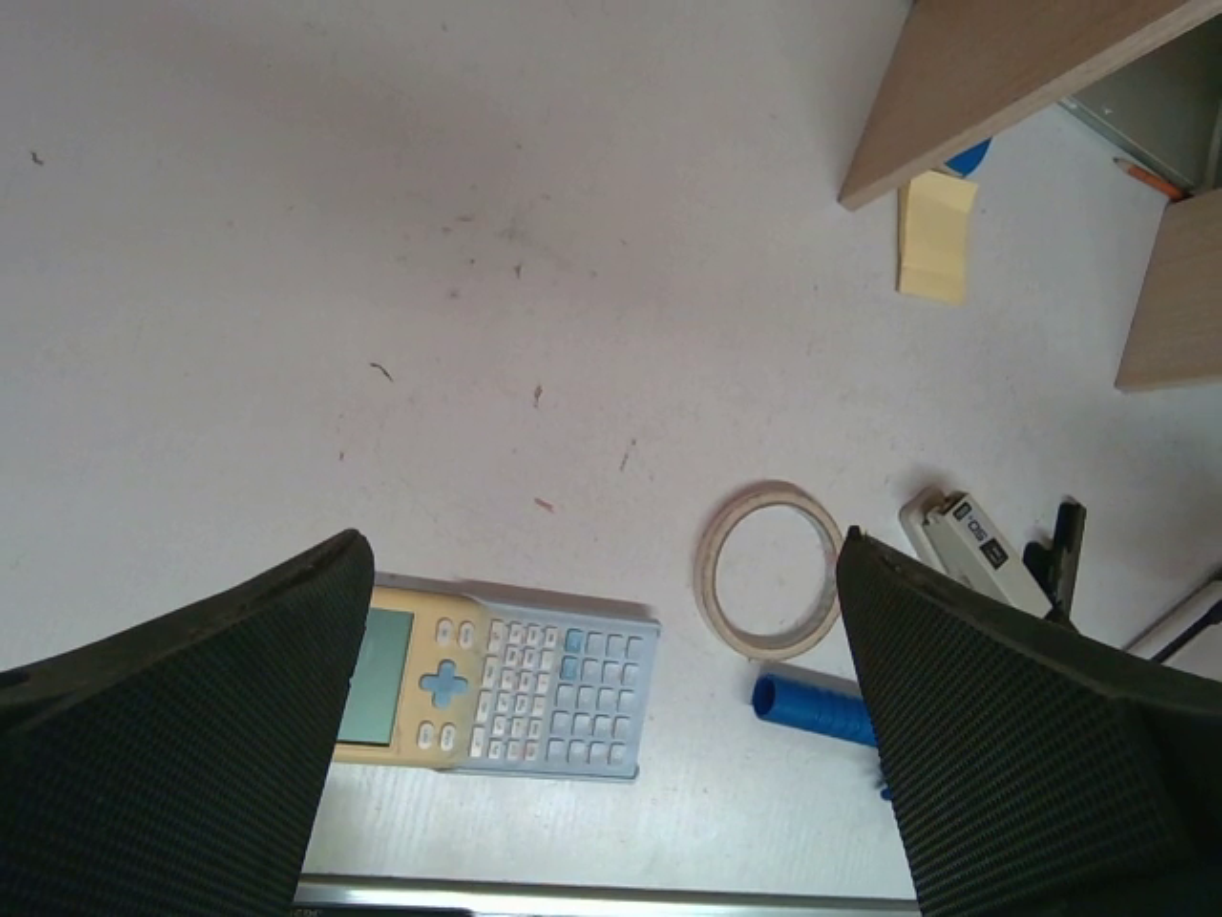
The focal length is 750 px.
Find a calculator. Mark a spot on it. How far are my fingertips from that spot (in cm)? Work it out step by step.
Where the fingertips would meet: at (602, 548), depth ≈ 14.9 cm
Calculator: at (468, 686), depth ≈ 34.4 cm
Forward = object depth - fingertip depth = 34.4 - 14.9 = 19.5 cm
Right of the fingertips ≈ -6.4 cm
Down from the fingertips ≈ 8.7 cm
Straight-line distance = √(forward² + right² + down²) = √(19.5² + (-6.4)² + 8.7²) = 22.3 cm
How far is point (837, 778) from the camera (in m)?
0.426
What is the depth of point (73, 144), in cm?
31.2
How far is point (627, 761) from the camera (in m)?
0.371
